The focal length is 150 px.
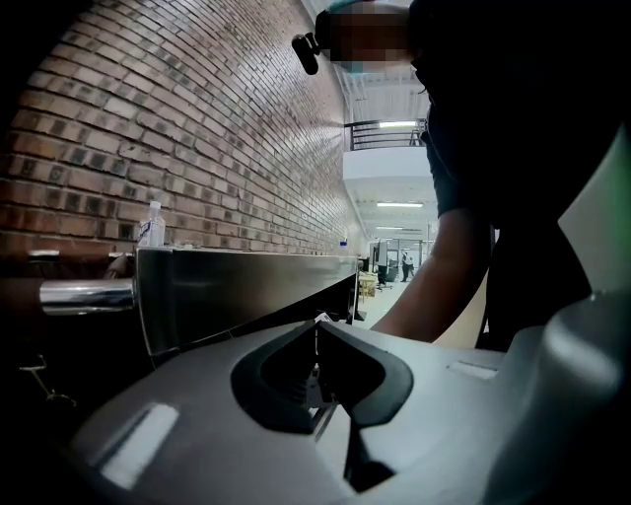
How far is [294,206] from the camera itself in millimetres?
1125

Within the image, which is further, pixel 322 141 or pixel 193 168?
pixel 322 141

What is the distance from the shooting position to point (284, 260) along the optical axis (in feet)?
0.663

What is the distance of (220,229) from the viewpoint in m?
0.570

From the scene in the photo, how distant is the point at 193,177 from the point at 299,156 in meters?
0.931

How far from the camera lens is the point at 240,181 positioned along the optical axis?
25.12 inches

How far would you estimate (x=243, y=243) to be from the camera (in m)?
0.694

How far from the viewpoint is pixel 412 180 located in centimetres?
226.5

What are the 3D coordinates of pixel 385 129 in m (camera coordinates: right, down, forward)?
(1.495, -2.623, 2.481)

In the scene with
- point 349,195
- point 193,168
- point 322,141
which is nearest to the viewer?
point 193,168

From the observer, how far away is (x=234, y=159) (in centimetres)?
58.2

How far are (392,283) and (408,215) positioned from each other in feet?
7.577

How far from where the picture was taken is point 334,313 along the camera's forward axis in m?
0.726

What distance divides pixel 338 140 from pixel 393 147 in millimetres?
1014

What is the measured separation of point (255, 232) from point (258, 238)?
0.039 metres

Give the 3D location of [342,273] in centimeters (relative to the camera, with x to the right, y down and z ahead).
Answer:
(9.0, 7.1, 47.8)

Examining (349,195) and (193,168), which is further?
(349,195)
